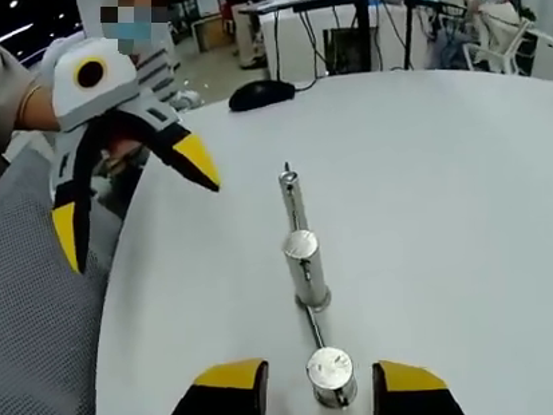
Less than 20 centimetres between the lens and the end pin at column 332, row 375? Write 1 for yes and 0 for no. 1
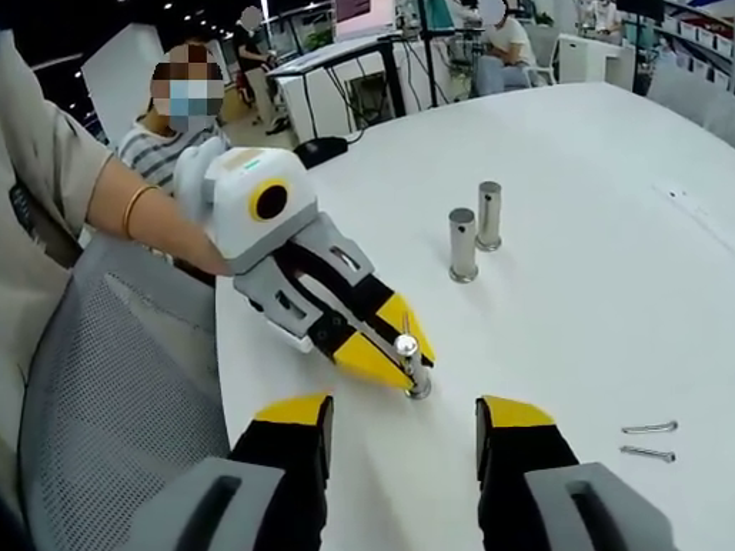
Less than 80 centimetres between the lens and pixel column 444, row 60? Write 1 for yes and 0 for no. 0
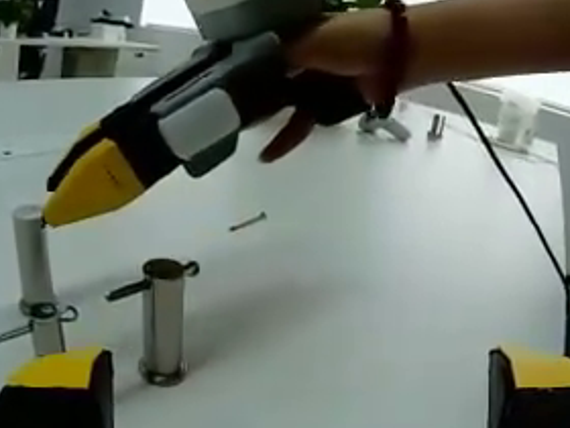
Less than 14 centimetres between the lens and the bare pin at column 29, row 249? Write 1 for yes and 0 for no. 0
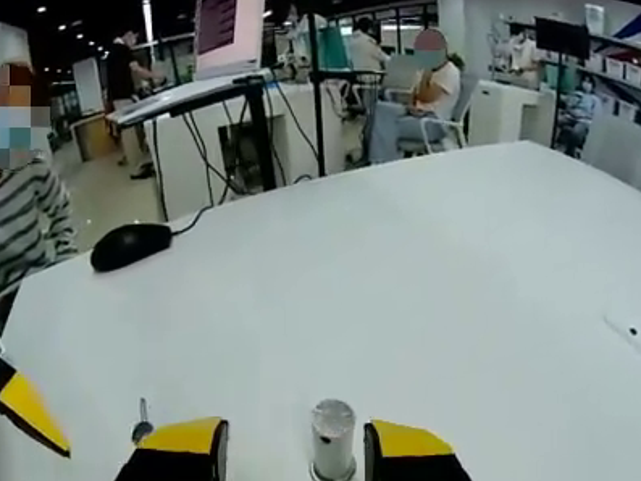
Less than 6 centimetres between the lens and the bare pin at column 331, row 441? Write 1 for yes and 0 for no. 0
